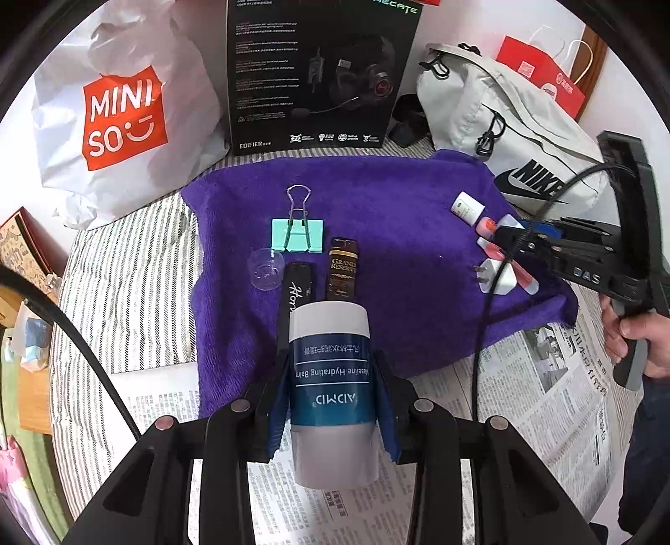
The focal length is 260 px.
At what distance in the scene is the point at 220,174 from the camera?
20.6 centimetres

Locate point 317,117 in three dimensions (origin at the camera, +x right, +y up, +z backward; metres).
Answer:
(-0.016, 0.215, -0.266)

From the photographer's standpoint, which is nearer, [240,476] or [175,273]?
[240,476]

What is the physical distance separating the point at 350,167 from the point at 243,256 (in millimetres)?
143

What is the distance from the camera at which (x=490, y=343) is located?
162 millimetres

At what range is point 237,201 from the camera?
211mm

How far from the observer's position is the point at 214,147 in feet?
0.819

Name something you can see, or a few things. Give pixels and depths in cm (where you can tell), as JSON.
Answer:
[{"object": "brown bar", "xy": [342, 268], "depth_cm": 19.5}, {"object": "striped sheet", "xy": [125, 293], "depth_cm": 17.7}, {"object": "teal binder clip", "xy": [298, 234], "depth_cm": 20.5}, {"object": "black bar", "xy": [297, 289], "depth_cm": 18.2}, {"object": "Miniso bag", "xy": [117, 117]}, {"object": "black headphone box", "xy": [318, 71], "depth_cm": 20.8}]

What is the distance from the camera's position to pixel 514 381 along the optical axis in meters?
0.179

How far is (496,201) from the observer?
0.265 meters

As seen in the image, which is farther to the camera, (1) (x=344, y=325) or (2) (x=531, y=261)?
(2) (x=531, y=261)

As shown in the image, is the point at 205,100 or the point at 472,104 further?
the point at 472,104

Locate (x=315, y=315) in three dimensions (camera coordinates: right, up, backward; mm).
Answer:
(-6, -9, -100)

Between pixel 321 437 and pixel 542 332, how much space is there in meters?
0.265

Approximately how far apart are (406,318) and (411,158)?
189 mm

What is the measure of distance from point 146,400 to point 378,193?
289 mm

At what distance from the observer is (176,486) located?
0.046 meters

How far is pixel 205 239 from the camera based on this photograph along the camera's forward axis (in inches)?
6.77
